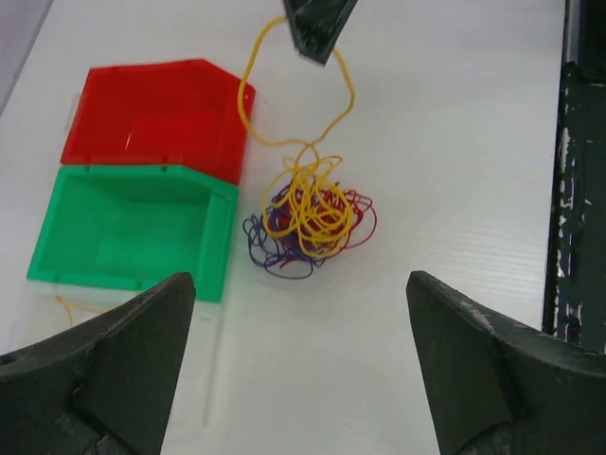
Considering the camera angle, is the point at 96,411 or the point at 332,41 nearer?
the point at 96,411

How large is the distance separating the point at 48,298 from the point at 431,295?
0.388m

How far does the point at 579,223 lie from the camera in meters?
0.367

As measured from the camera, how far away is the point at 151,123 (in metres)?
0.509

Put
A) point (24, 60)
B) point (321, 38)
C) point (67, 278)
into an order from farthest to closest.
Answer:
point (24, 60)
point (67, 278)
point (321, 38)

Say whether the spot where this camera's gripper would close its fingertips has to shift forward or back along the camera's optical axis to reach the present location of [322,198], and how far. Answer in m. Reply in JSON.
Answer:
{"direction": "forward", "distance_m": 0.218}

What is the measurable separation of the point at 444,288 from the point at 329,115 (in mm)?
366

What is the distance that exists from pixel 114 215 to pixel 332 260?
26.4 centimetres

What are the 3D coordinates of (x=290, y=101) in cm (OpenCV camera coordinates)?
(-1.5, -14.6, 47.5)

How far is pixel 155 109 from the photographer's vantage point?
1.635 feet

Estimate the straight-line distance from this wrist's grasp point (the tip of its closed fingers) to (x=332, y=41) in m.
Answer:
0.091

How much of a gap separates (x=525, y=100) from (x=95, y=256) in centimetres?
49.1

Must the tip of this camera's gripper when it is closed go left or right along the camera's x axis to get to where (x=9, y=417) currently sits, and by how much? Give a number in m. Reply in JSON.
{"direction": "left", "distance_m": 0.039}

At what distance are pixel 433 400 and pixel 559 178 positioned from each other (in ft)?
1.145

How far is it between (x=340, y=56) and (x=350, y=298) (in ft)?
0.922

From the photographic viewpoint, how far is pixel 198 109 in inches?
19.21

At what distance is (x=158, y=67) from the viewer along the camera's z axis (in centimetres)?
43.3

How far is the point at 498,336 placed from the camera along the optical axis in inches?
3.37

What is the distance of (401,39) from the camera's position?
468 millimetres

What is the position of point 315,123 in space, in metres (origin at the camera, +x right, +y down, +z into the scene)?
(0.014, -0.116, 0.459)

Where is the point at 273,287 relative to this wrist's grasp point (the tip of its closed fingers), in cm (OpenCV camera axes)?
(-2.9, 4.2, 26.4)

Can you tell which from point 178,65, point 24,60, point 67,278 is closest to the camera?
point 67,278

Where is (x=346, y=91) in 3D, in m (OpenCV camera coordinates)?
(0.049, -0.154, 0.463)

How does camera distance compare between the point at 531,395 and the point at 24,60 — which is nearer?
the point at 531,395

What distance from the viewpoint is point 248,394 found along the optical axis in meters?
0.386

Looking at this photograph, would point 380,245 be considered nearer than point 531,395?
No

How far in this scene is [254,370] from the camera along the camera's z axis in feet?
1.287
